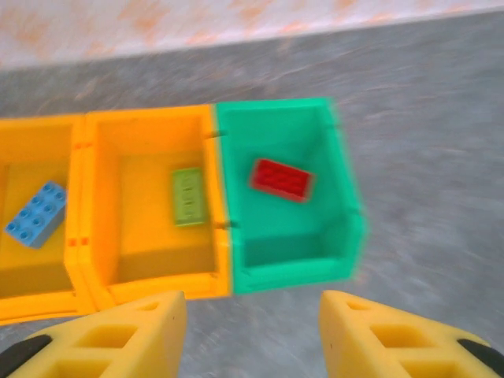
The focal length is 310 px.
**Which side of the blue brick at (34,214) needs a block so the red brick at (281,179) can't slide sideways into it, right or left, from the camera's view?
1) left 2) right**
2

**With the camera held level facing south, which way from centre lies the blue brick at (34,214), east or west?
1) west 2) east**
2

